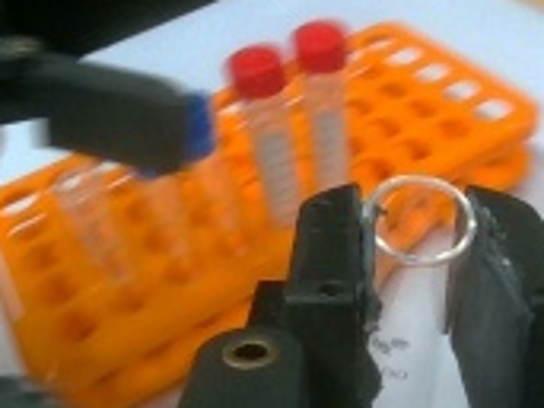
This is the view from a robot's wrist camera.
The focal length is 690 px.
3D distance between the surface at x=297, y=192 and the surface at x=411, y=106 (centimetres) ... 9.0
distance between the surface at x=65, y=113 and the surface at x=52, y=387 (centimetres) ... 11.5
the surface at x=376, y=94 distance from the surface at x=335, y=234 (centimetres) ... 26.1
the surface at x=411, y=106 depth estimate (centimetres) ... 33.0
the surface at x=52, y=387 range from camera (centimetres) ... 25.0
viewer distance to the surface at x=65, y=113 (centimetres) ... 17.9
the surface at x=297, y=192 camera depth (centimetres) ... 27.6
